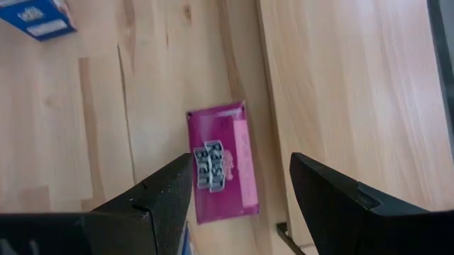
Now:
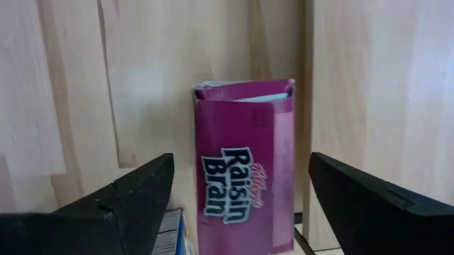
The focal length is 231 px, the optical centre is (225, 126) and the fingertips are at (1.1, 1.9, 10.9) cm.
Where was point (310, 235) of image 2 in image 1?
[292, 232]
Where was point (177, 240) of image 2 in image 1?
[183, 244]
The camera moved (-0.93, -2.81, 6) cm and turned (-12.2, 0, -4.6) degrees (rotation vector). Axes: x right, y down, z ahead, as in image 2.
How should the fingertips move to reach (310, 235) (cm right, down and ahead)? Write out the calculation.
Match in image 1: (292, 232)
Lens distortion: small
Corrected for the turn = (292, 232) rotated by (12.2, 0, 4.6) degrees = (281, 182)
Shift in y = 182 - 235 = -53 px
Pixels from centre = 182 - 126 = 56 px
Depth = (focal length * move down - pixels from centre * move ahead) / shift = (231 * (-2.81) - 56 * 6) / (-53) = (-649.11 - 336) / (-53) = -985.11 / (-53) = 18.6 cm
Right of the camera = (x - centre x) * depth / focal length = (310 - 225) * 18.6 / 231 = 6.8 cm
Down from the camera = (y - centre y) * depth / focal length = (235 - 126) * 18.6 / 231 = 8.8 cm
From the fingertips = (right, down, depth) - fingertips = (6.8, 8.8, 18.6) - (1.1, 1.9, 10.9) = (5.7, 6.9, 7.7) cm
Between the fingers? no
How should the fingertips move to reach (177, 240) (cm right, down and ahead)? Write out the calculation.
Match in image 1: (183, 244)
Lens distortion: small
Corrected for the turn = (183, 244) rotated by (12.2, 0, 4.6) degrees = (180, 184)
Shift in y = 184 - 240 = -56 px
Pixels from centre = 184 - 126 = 58 px
Depth = (focal length * move down - pixels from centre * move ahead) / shift = (231 * (-2.81) - 58 * 6) / (-56) = (-649.11 - 348) / (-56) = -997.11 / (-56) = 17.8 cm
Right of the camera = (x - centre x) * depth / focal length = (177 - 225) * 17.8 / 231 = -3.7 cm
Down from the camera = (y - centre y) * depth / focal length = (240 - 126) * 17.8 / 231 = 8.8 cm
From the fingertips = (right, down, depth) - fingertips = (-3.7, 8.8, 17.8) - (1.1, 1.9, 10.9) = (-4.8, 6.9, 6.9) cm
Between the fingers? no
